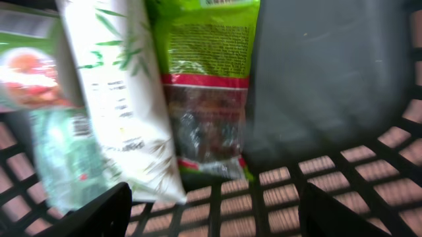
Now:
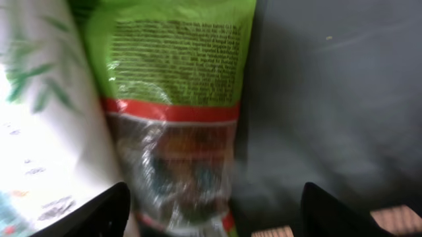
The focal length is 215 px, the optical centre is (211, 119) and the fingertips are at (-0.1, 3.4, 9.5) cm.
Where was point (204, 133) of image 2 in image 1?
[227, 95]
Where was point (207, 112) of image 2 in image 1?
[229, 80]
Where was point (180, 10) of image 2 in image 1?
[212, 18]
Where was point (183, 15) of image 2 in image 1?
[214, 21]
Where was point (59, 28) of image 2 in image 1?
[145, 29]
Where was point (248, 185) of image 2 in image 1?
[256, 141]
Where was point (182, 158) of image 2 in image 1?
[213, 112]
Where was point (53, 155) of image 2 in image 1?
[137, 104]
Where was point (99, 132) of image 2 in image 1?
[160, 95]
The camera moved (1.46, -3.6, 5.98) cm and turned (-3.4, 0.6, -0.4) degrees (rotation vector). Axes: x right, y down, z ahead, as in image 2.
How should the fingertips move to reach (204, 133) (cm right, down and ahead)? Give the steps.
Same point in image 1: (227, 95)
Lens distortion: small
With the camera's turn undone = (227, 95) rotated by (3.4, -0.6, 0.4) degrees = (225, 82)
Parallax in y = 82 - 133 = -51 px
Pixels from centre = 82 - 119 = -37 px
Depth = (focal length * move down - pixels from centre * move ahead) / parallax = (215 * (-3.6) - (-37) * 5.98) / (-51) = (-774 - (-221.26)) / (-51) = -552.74 / (-51) = 10.8 cm
Right of the camera = (x - centre x) * depth / focal length = (204 - 211) * 10.8 / 215 = -0.4 cm
Down from the camera = (y - centre y) * depth / focal length = (133 - 119) * 10.8 / 215 = 0.7 cm
From the fingertips = (right, down, depth) - fingertips = (-0.4, 0.7, 10.8) - (-0.1, 3.4, 9.5) = (-0.3, -2.7, 1.3) cm
Between the fingers? no
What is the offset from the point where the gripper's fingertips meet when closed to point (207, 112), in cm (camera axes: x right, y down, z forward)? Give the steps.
Same point in image 1: (229, 80)
Lens distortion: small
With the camera's turn undone = (229, 80) rotated by (3.4, -0.6, 0.4) degrees = (227, 67)
Parallax in y = 67 - 112 = -45 px
Pixels from centre = 67 - 119 = -52 px
Depth = (focal length * move down - pixels from centre * move ahead) / parallax = (215 * (-3.6) - (-52) * 5.98) / (-45) = (-774 - (-310.96)) / (-45) = -463.04 / (-45) = 10.3 cm
Right of the camera = (x - centre x) * depth / focal length = (207 - 211) * 10.3 / 215 = -0.2 cm
Down from the camera = (y - centre y) * depth / focal length = (112 - 119) * 10.3 / 215 = -0.3 cm
From the fingertips = (right, down, depth) - fingertips = (-0.2, -0.3, 10.3) - (-0.1, 3.4, 9.5) = (-0.1, -3.7, 0.8) cm
Between the fingers? no
